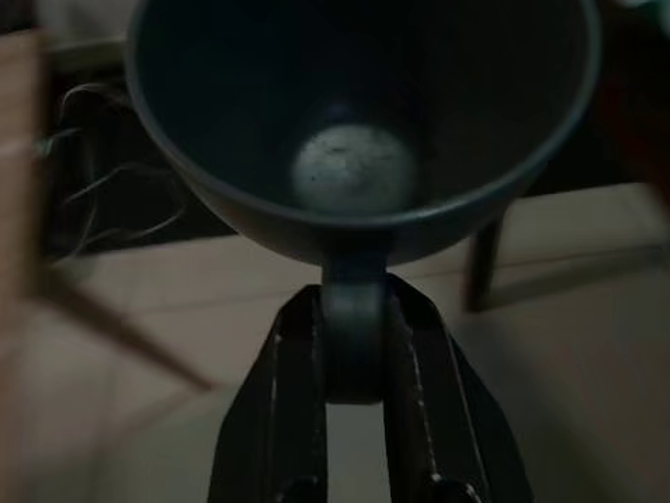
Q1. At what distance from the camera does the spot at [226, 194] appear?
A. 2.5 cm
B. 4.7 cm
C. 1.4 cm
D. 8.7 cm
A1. D

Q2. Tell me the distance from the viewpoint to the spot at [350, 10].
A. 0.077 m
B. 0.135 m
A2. B

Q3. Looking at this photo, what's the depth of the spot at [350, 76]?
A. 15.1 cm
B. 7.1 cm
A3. A

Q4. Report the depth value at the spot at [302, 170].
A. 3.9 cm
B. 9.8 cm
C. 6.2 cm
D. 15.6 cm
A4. D

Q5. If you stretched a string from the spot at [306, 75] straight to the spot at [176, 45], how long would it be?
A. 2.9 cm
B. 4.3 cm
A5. B

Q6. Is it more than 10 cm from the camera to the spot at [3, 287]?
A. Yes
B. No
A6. A

